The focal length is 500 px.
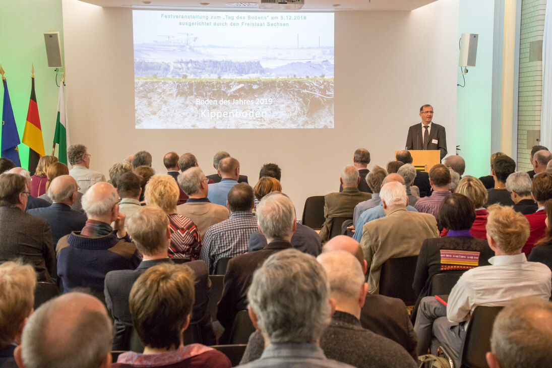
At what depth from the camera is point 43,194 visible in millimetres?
4621

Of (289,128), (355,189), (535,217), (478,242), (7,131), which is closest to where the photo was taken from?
(478,242)

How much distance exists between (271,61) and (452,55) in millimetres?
3160

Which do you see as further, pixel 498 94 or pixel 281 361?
pixel 498 94

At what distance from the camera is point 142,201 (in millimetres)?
4605

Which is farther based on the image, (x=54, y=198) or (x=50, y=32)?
(x=50, y=32)

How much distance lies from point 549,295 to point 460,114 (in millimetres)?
8004

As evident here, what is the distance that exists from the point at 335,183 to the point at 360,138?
0.90 metres

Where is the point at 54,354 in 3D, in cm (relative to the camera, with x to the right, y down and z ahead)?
(-53, 41, 118)

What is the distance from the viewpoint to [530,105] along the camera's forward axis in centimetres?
867

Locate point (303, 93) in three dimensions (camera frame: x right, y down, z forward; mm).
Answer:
(475, -1580, 8688)

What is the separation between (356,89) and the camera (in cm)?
877

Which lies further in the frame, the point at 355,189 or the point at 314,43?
the point at 314,43

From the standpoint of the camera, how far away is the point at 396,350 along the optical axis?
59.1 inches

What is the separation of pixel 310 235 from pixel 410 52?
6475 mm

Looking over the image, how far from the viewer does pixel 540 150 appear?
569 centimetres

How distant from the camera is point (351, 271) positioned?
5.53 ft

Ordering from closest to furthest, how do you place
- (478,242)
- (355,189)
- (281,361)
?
(281,361) < (478,242) < (355,189)

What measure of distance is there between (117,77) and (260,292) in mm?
7729

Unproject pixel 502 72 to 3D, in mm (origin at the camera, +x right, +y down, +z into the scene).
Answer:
(4034, -1990, 8867)

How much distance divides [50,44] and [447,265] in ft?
23.3

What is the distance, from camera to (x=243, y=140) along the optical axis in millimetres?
8672

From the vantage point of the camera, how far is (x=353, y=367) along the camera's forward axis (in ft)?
4.33
